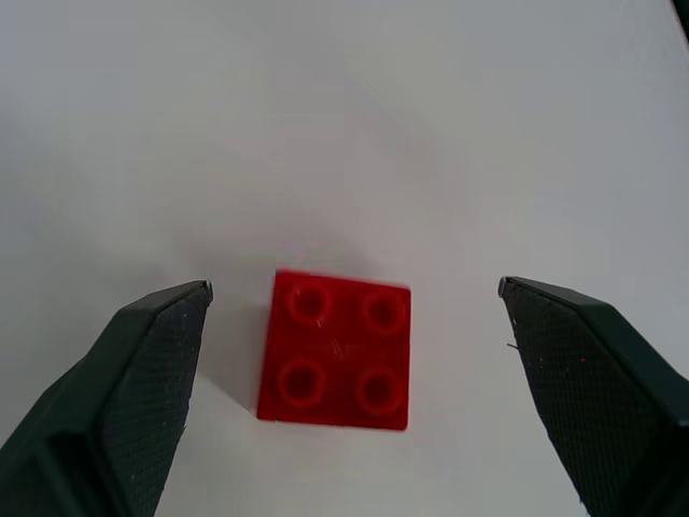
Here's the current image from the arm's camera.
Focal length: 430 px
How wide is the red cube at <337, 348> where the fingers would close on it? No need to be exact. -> approx. 0.03 meters
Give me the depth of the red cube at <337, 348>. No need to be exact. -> approx. 0.09 meters
